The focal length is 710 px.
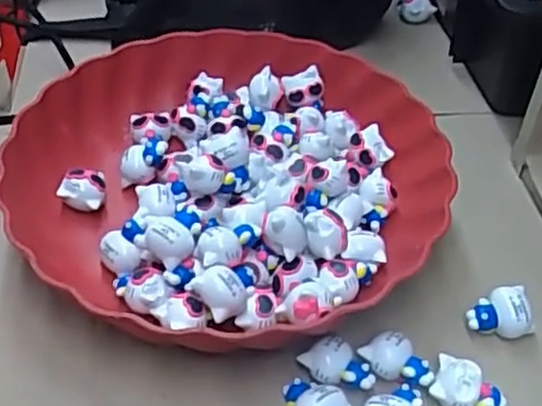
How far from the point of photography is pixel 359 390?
33.6cm

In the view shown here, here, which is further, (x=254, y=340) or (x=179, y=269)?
(x=179, y=269)

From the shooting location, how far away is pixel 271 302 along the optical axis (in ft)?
1.17

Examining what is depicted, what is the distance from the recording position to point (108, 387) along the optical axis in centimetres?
34.4

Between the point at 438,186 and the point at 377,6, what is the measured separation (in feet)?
0.71

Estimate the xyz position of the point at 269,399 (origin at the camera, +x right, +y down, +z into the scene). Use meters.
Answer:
(-0.001, 0.093, 0.338)

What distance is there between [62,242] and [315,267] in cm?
14.3

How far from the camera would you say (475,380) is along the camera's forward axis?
0.33 meters

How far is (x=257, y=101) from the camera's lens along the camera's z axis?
468 mm

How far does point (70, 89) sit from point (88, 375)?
189 millimetres

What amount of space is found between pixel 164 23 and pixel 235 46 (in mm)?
52

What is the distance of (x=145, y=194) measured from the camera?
0.41 m

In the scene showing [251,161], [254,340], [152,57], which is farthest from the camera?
[152,57]

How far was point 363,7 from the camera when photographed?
0.56 m

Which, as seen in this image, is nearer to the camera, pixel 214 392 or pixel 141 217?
pixel 214 392

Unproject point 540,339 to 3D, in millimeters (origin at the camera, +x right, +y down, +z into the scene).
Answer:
(140, 70, 372)

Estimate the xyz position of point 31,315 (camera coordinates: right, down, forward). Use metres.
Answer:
(-0.125, 0.059, 0.369)

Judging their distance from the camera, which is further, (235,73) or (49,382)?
(235,73)

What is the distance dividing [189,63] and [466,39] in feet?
0.68

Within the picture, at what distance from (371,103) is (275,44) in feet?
0.26

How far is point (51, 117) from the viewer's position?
17.31 inches

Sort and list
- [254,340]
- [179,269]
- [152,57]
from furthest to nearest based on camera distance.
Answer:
[152,57] → [179,269] → [254,340]

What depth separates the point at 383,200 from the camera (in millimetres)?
415
